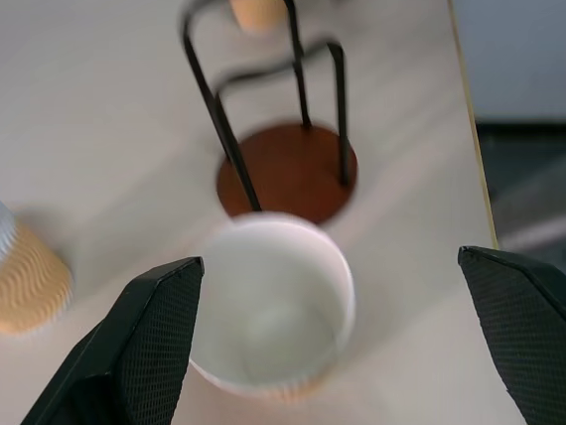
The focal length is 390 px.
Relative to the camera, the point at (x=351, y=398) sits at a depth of 21.6 centimetres.
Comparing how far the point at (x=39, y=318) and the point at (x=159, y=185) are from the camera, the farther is the point at (x=159, y=185).
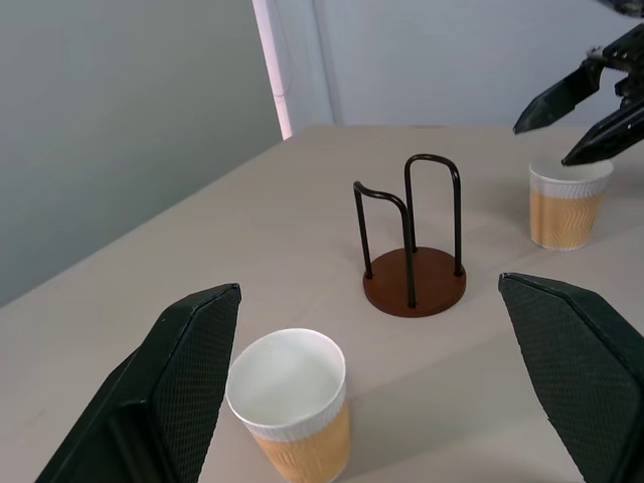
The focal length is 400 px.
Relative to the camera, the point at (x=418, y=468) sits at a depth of 25.4 centimetres.
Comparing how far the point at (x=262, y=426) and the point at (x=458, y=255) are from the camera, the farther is the point at (x=458, y=255).
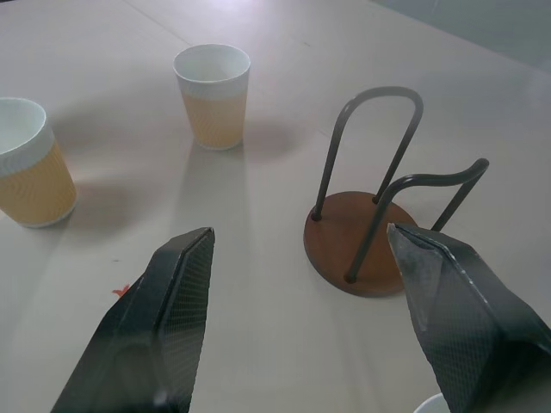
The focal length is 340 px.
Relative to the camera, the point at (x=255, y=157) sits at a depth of 36.1 centimetres.
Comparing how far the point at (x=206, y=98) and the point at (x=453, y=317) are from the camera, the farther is the point at (x=206, y=98).
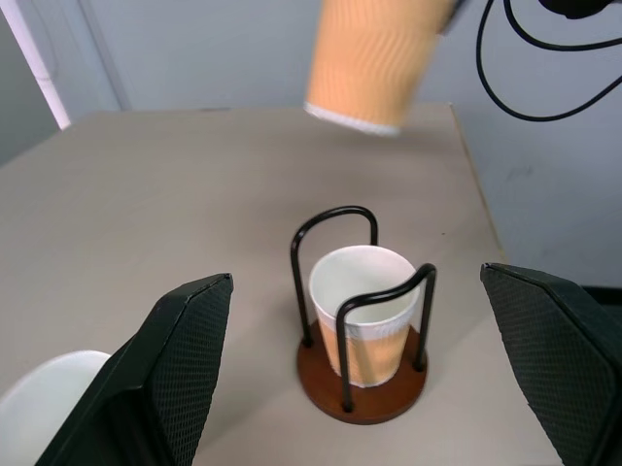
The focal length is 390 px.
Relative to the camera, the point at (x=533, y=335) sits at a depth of 8.0 centimetres.
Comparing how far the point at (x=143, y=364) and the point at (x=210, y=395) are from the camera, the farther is the point at (x=210, y=395).
